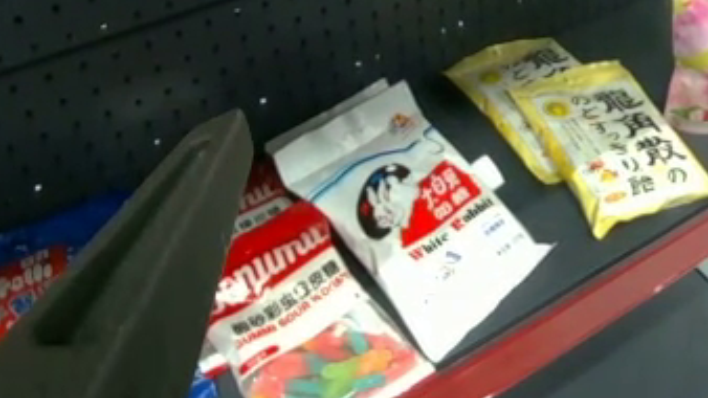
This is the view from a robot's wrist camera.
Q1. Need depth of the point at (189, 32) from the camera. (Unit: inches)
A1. 23in

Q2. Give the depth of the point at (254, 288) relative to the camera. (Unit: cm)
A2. 53cm

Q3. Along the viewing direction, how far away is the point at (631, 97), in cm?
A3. 64cm

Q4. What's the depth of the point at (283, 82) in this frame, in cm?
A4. 65cm

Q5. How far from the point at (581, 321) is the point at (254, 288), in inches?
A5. 10in

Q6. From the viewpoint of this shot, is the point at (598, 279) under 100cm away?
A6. yes

